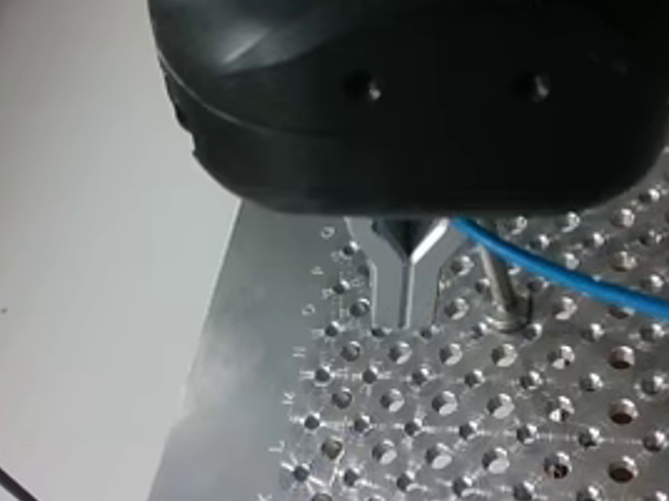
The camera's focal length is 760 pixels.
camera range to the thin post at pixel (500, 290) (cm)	27.2
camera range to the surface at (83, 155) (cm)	163.2
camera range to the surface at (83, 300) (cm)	140.6
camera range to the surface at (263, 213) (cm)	35.9
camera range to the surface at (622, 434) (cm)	24.8
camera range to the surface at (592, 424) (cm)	25.3
